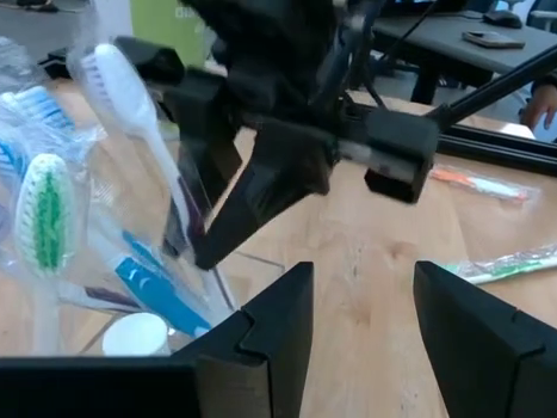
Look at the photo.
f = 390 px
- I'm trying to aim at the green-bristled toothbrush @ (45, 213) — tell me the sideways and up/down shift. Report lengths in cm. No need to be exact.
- left 8 centimeters, up 2 centimeters
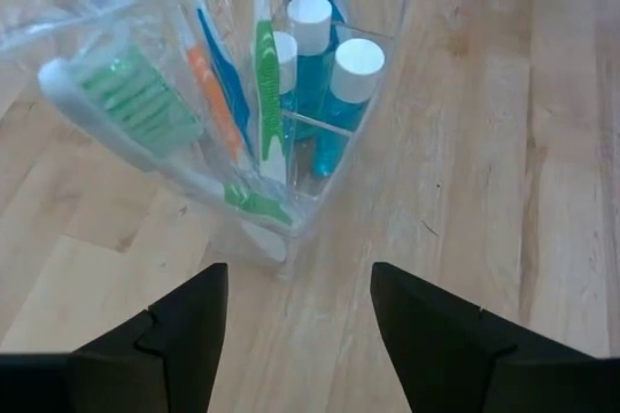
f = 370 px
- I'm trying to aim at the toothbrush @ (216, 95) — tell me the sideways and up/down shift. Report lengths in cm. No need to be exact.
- left 3 centimeters, up 5 centimeters
